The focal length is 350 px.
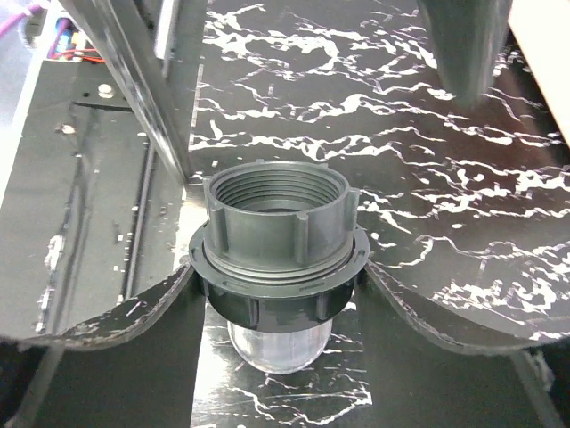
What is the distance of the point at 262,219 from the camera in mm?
105

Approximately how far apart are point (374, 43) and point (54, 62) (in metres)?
0.366

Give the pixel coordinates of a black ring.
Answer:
(276, 289)

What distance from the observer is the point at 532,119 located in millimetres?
432

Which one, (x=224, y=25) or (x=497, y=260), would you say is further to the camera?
(x=224, y=25)

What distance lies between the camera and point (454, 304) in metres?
0.349

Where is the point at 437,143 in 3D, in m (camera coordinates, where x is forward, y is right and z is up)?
(0.402, 0.173, 0.086)

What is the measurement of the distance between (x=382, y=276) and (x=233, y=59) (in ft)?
1.174

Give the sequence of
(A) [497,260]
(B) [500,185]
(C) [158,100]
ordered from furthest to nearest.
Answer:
(B) [500,185] → (A) [497,260] → (C) [158,100]

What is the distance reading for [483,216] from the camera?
0.383 m

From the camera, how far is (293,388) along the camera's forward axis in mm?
307

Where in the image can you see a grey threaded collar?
[276, 209]

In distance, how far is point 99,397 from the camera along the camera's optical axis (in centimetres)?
6.1

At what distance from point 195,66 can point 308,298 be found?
359 mm

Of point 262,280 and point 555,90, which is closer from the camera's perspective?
point 262,280

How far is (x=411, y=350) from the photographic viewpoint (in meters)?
0.081

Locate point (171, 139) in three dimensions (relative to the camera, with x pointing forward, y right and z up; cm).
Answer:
(10.0, -3.4, 2.2)

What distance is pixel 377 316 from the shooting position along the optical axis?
110mm

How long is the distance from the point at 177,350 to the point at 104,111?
332 mm
